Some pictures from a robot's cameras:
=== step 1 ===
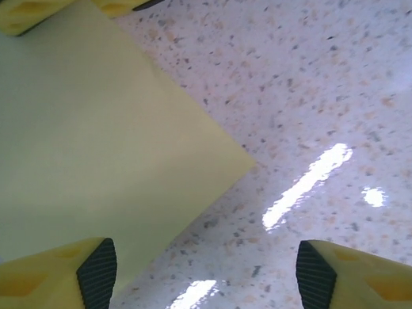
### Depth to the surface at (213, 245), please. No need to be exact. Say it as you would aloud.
Five inches

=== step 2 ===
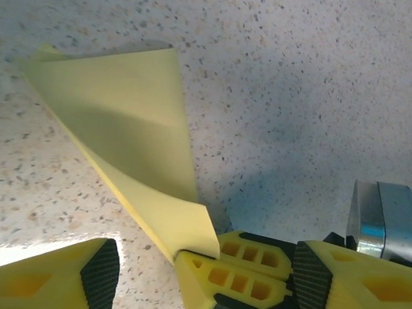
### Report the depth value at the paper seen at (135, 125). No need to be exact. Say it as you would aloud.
Six inches

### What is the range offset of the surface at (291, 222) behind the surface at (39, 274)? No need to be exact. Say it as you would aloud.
Eight inches

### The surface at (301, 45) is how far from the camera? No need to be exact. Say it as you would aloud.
Nine inches

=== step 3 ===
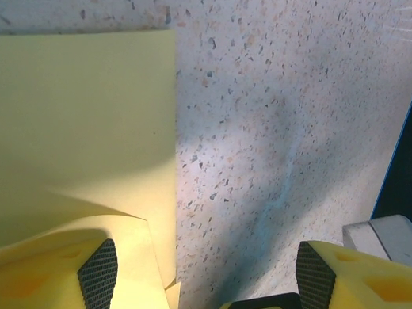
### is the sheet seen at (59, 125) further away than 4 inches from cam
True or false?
False

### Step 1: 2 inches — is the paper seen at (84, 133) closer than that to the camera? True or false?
False

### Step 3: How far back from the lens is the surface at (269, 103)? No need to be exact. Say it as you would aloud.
Six inches

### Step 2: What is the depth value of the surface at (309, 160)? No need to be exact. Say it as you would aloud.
Eleven inches

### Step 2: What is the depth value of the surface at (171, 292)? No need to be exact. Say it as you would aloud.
Eight inches

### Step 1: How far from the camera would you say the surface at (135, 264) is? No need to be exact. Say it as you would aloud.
Five inches

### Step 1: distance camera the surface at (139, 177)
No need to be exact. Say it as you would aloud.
Five inches

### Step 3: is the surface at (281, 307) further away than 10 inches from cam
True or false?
False

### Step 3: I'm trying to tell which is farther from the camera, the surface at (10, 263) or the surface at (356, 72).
The surface at (356, 72)

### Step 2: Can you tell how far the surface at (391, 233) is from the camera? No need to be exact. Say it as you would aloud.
Five inches

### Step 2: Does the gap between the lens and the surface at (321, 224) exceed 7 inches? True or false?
True

